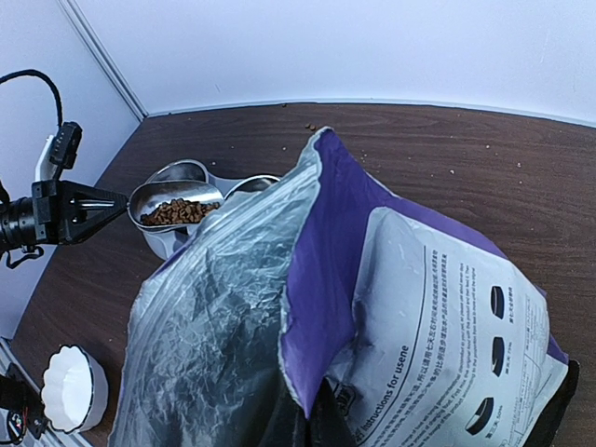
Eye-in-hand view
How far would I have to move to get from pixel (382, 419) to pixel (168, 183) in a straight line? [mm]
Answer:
474 mm
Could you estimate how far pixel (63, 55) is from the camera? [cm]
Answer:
55.6 cm
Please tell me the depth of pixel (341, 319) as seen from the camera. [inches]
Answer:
3.8 in
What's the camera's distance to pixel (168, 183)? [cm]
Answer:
47.6 cm
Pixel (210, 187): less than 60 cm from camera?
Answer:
yes
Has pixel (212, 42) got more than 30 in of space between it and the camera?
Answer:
no
